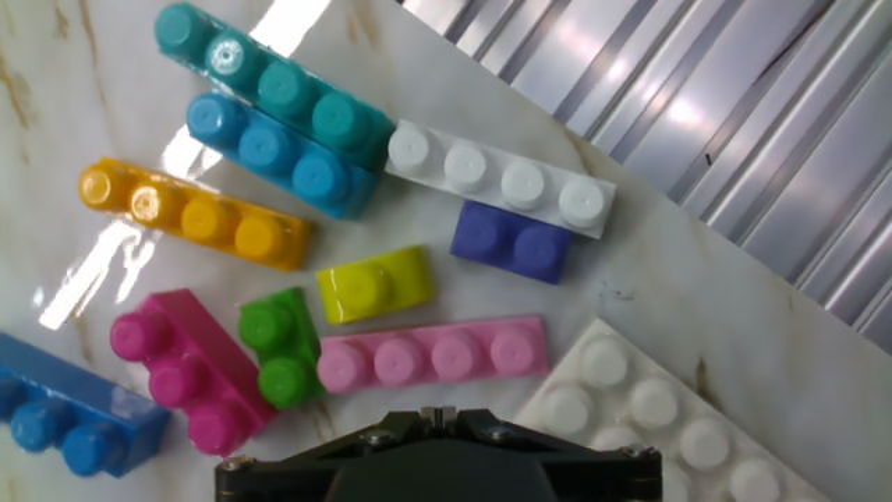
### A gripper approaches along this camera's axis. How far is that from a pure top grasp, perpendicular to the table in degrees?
approx. 6 deg

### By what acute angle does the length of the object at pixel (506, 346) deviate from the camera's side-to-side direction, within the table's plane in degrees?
approx. 7 deg

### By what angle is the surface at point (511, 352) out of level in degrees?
approx. 6 deg

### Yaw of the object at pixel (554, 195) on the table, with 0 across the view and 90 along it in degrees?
approx. 18 deg

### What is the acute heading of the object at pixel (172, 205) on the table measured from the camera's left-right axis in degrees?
approx. 18 deg

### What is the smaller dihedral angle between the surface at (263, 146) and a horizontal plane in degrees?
approx. 4 deg

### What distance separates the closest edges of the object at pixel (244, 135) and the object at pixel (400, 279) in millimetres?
approx. 25 mm

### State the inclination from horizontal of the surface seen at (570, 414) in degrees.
approx. 4 deg

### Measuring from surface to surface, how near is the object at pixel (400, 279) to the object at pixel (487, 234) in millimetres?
approx. 16 mm

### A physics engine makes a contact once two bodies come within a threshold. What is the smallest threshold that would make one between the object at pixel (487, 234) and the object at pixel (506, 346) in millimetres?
approx. 21 mm

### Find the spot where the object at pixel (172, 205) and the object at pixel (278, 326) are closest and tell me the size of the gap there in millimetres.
approx. 12 mm

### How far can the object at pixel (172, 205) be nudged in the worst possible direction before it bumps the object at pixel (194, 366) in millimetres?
approx. 31 mm

